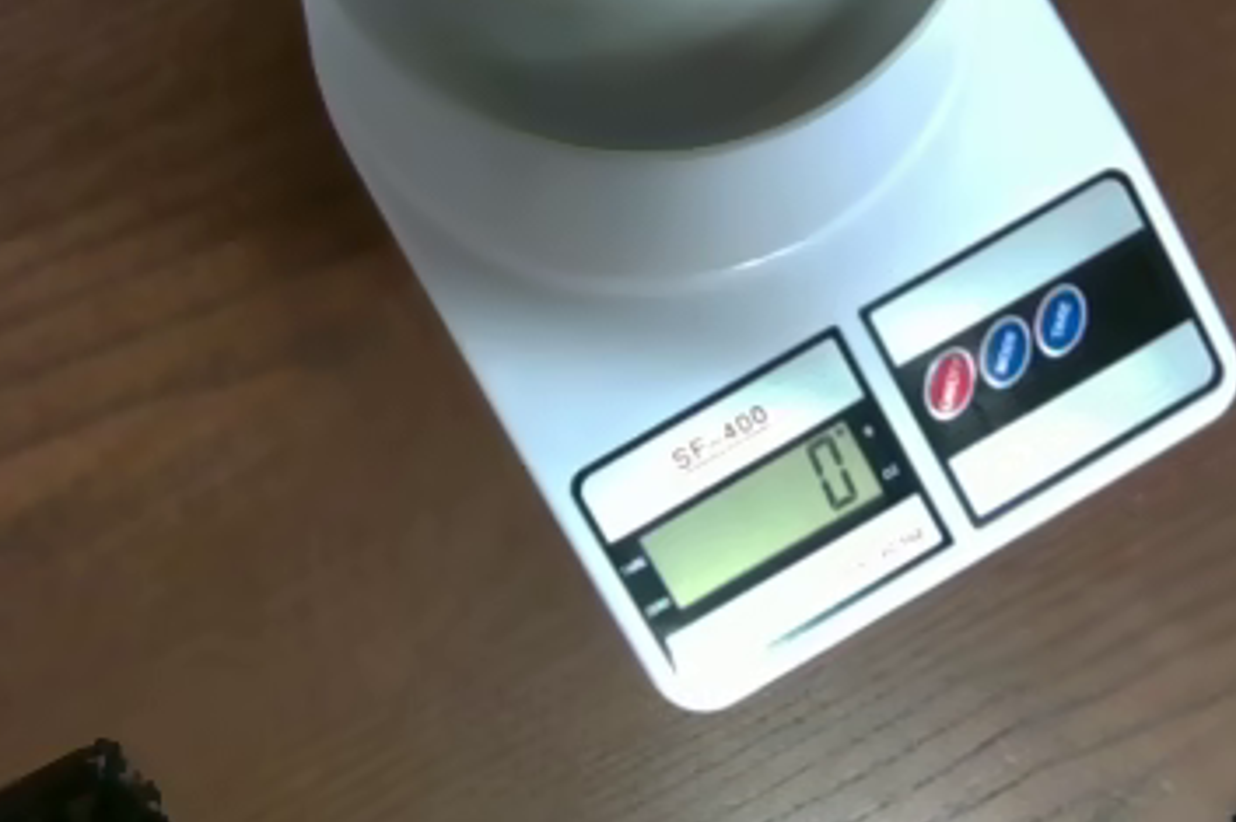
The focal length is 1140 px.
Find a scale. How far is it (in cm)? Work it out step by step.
Pixel: (779, 351)
Endpoints: (469, 359), (1060, 24)
Size in pixels = sqrt((1060 - 469)^2 + (359 - 24)^2) = 679 px
True size ≈ 15.1 cm
Distance from the camera = focal length * true size / size in pixels = 1140 * 15.1 / 679 = 25.4 cm
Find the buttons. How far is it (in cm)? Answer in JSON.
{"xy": [1010, 351], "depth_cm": 25.4}
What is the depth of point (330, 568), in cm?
26.5
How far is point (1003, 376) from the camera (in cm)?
25.4
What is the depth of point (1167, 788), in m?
0.269
